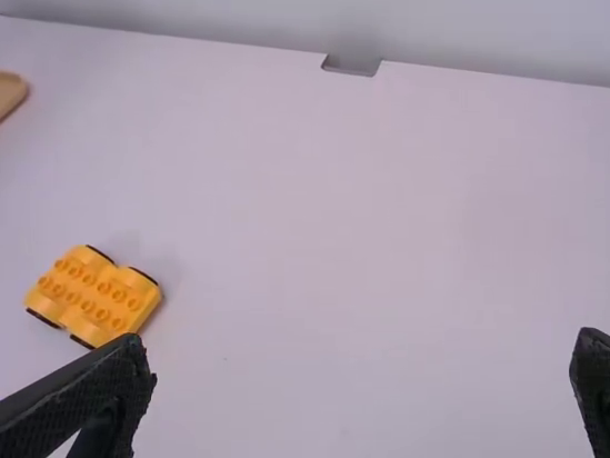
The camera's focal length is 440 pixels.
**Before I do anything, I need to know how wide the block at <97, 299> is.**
5.8 centimetres.

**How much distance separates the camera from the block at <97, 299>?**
31.5 centimetres.

